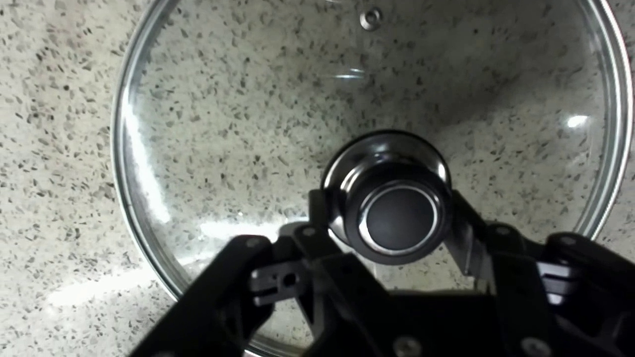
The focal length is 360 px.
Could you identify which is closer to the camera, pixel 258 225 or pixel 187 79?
pixel 187 79

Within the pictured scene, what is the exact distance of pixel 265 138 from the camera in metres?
0.191

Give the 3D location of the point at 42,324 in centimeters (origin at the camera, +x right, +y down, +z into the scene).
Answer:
(-17.1, 8.9, 22.5)

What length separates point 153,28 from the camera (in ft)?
0.558

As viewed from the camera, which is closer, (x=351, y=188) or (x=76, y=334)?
(x=351, y=188)

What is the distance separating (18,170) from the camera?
192 mm

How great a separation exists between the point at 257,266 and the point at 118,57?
13.4 cm

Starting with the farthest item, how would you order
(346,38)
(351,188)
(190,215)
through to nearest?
(190,215) → (346,38) → (351,188)

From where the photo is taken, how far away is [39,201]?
0.198 metres

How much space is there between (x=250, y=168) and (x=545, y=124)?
0.523 ft

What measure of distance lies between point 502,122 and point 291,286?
0.145 meters

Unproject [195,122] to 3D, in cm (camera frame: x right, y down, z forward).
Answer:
(-6.4, -2.9, 18.7)

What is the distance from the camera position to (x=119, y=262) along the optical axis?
8.38 inches

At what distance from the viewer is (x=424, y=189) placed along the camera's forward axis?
0.141 metres

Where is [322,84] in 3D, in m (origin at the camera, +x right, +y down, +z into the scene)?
(0.001, -0.048, 0.183)

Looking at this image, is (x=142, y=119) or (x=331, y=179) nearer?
(x=331, y=179)

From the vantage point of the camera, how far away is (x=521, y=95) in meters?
0.189

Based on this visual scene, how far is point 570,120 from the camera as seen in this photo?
0.194 metres

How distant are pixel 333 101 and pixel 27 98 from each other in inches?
5.97

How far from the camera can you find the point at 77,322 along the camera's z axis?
0.225 metres

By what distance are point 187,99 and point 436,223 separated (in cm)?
13.2

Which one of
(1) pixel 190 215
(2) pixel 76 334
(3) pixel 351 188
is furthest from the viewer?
(2) pixel 76 334

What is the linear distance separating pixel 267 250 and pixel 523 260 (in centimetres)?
7.4
